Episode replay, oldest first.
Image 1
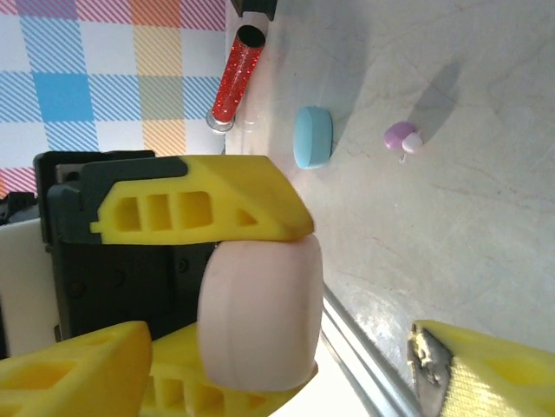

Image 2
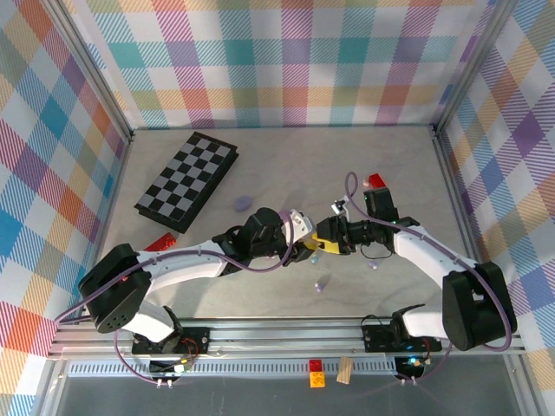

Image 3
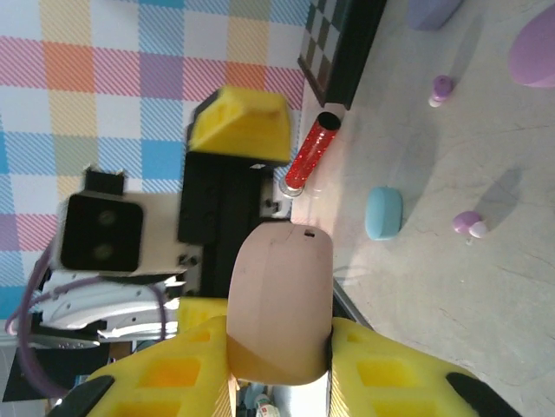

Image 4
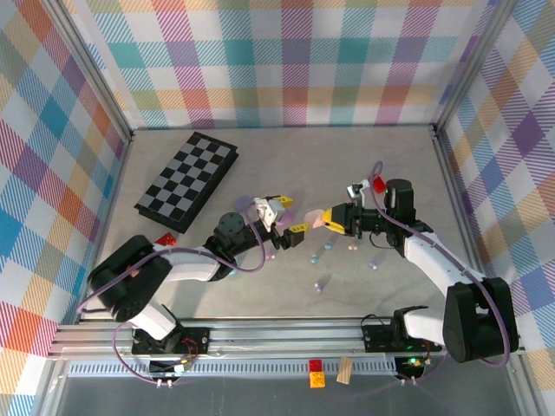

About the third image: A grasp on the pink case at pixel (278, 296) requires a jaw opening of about 2.7cm.
